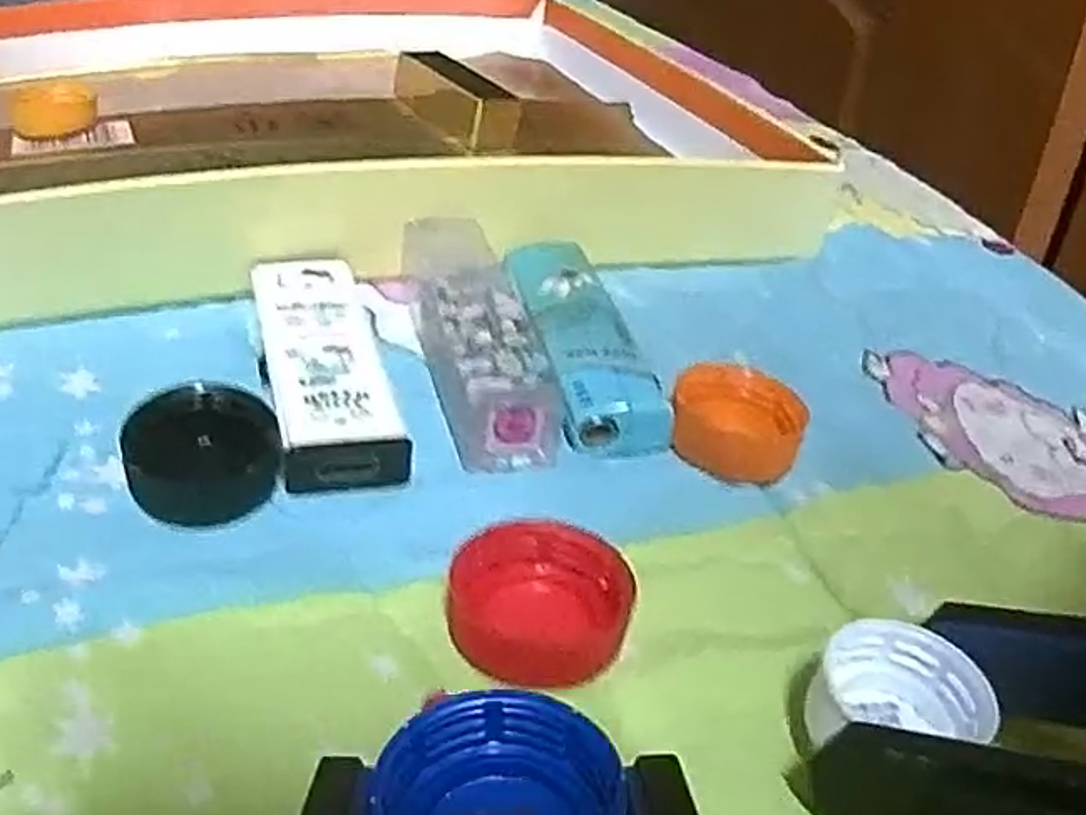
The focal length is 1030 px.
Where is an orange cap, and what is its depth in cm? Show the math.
Position in the image: (733, 419)
Edges: (673, 403), (799, 445)
Size in the image = sqrt((799 - 673)^2 + (445 - 403)^2) = 133 px
True size ≈ 2.8 cm
Depth = focal length * true size / size in the image = 1030 * 2.8 / 133 = 21.7 cm
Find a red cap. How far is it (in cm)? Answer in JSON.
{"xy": [537, 601], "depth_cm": 17.0}
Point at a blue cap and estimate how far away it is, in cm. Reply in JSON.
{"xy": [501, 797], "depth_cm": 12.2}
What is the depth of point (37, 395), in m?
0.204
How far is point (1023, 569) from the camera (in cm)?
20.6
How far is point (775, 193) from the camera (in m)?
0.293
